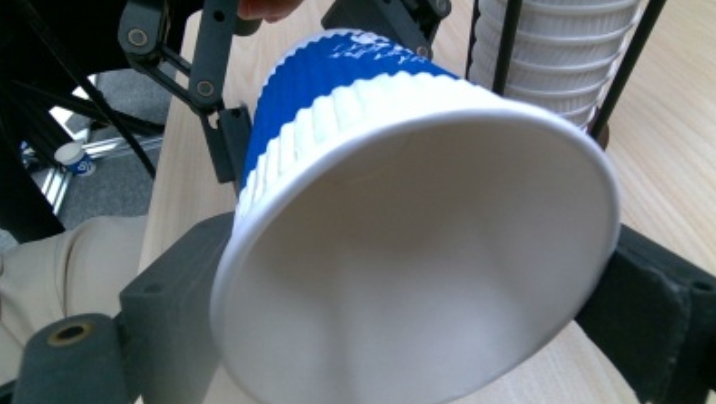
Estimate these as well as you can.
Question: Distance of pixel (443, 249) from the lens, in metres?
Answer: 0.110 metres.

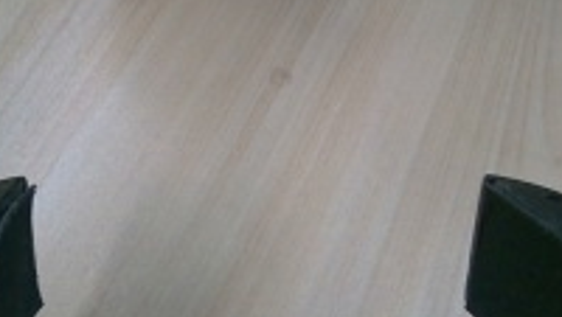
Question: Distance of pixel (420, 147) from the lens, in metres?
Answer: 0.174 metres.

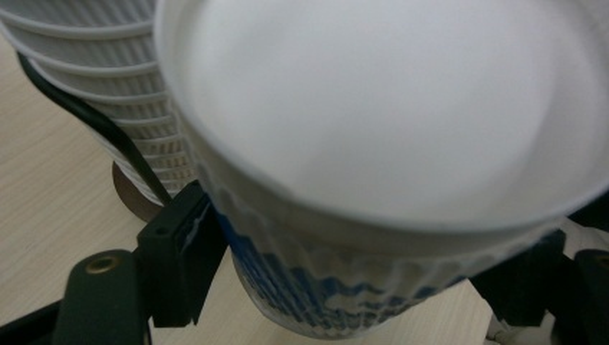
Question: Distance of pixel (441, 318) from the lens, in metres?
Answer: 0.234 metres.

